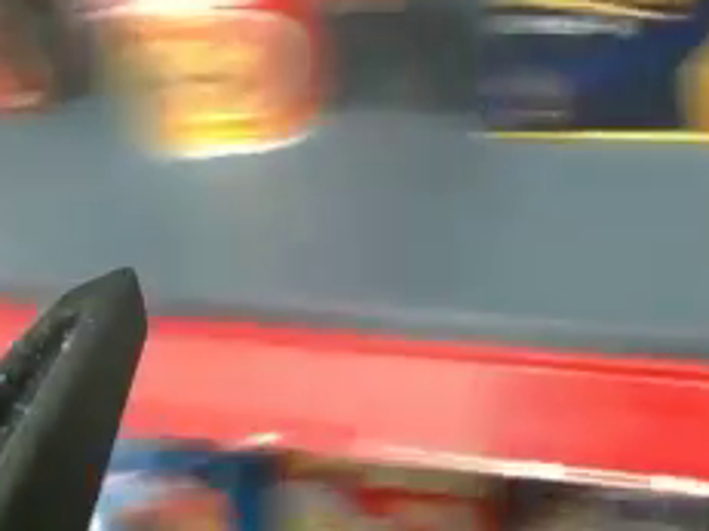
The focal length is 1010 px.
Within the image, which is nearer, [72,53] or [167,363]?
[167,363]

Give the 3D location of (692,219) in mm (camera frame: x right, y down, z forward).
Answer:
(111, -15, 322)

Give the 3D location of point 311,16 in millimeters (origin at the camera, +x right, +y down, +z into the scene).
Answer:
(-14, -87, 366)

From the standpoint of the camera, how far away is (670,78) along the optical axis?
0.34m

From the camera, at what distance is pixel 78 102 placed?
433mm

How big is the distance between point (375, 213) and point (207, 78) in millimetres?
79

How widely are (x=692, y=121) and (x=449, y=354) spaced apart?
13.4 centimetres

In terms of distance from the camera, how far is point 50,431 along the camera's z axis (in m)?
0.10

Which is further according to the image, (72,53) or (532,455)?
(72,53)

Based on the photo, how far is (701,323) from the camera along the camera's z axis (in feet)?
0.92

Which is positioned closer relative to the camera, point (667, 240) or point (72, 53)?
point (667, 240)

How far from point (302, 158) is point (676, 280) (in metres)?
0.15

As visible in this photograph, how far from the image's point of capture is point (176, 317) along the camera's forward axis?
32.1 cm

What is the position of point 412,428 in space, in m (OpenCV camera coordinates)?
(0.018, 0.049, 0.298)

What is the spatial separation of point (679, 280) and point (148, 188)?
192 millimetres

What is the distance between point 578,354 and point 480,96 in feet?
0.49

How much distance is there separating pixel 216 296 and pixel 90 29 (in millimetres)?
175

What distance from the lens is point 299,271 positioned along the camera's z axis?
1.062 ft

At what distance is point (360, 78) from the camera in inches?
16.60

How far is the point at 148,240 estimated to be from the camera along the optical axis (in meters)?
0.35

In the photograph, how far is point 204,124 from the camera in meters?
0.38
